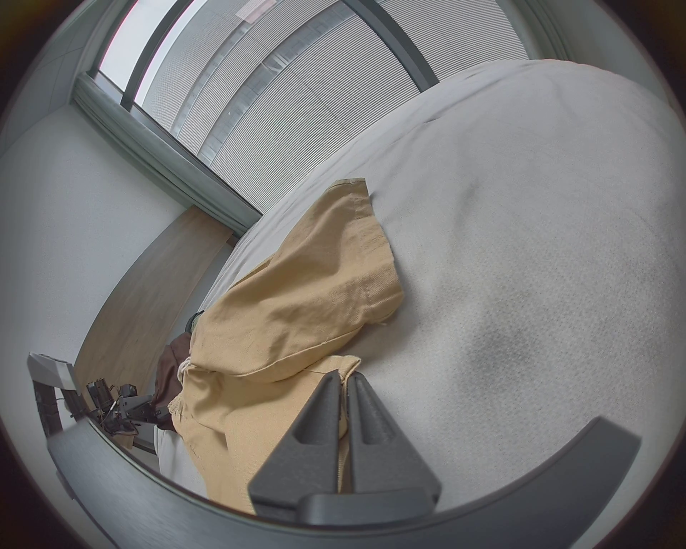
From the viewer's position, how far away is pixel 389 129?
44.8 cm

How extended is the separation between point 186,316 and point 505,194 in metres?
1.261

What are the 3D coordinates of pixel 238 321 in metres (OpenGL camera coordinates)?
(-0.092, -0.041, -0.149)

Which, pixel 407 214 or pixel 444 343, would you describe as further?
pixel 407 214

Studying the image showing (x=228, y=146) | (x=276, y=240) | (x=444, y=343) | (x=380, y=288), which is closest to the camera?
(x=444, y=343)

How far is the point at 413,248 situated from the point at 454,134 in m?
0.215

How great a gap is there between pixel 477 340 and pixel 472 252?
5.5 cm

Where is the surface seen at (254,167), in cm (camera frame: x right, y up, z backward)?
(-58.7, 72.2, -107.0)

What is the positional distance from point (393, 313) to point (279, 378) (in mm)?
91

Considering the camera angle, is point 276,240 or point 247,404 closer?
point 247,404

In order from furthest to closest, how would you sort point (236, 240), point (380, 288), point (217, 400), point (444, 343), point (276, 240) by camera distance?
1. point (236, 240)
2. point (276, 240)
3. point (217, 400)
4. point (380, 288)
5. point (444, 343)

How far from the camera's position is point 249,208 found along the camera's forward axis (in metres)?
1.206

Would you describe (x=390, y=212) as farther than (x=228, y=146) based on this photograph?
No

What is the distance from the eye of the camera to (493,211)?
10.2 centimetres

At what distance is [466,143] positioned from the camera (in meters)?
0.168

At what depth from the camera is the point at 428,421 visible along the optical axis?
0.218 ft

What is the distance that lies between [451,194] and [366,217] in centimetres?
8.8

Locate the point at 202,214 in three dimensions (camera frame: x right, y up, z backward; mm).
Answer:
(-1048, 452, -1149)

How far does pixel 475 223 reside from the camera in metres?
0.108

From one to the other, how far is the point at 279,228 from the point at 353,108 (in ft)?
2.934

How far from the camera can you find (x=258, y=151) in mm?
1001

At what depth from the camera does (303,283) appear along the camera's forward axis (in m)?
0.152

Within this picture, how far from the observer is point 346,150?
67.5cm
